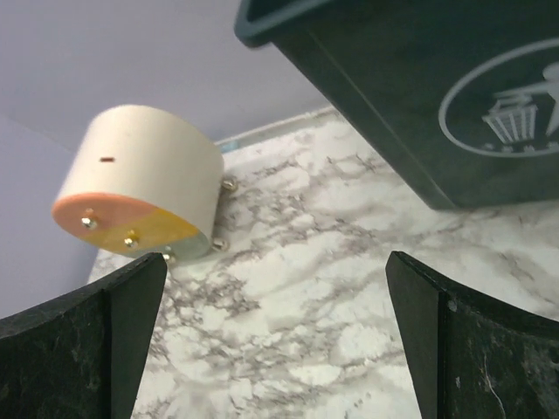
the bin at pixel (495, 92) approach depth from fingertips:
0.144 m.
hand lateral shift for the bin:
Right: 0.148 m.
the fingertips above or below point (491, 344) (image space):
Above.
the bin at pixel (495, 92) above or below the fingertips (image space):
Above.
